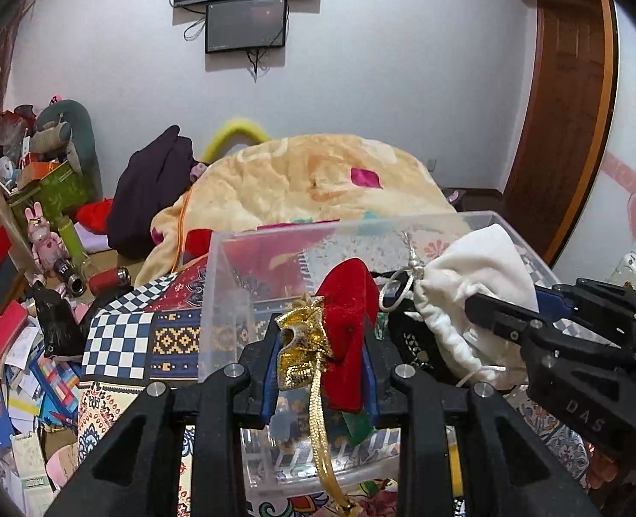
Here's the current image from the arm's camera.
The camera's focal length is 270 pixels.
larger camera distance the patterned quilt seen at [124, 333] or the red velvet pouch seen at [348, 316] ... the patterned quilt
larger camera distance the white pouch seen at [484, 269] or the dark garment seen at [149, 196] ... the dark garment
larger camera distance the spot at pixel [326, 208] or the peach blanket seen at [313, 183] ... the peach blanket seen at [313, 183]
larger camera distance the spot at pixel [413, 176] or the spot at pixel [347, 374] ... the spot at pixel [413, 176]
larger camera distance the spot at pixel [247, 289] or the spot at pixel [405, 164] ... the spot at pixel [405, 164]
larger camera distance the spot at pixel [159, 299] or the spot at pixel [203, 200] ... the spot at pixel [203, 200]
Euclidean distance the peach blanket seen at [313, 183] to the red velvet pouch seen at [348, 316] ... 59 cm
